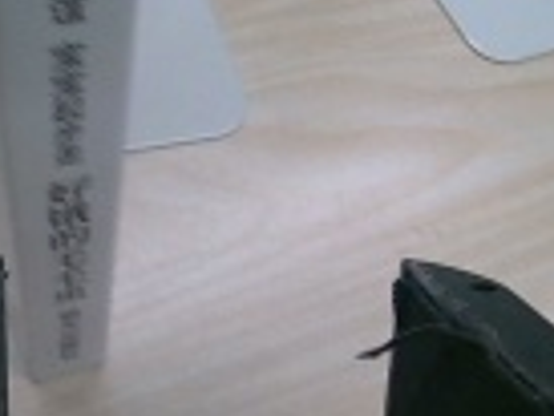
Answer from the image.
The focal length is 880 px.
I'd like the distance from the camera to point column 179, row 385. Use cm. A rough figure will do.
18
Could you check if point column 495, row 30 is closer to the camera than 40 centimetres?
yes
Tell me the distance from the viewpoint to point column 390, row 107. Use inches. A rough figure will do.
9
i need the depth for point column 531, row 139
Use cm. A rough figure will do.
24
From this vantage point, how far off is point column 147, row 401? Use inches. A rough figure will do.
7
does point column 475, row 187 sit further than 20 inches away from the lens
no
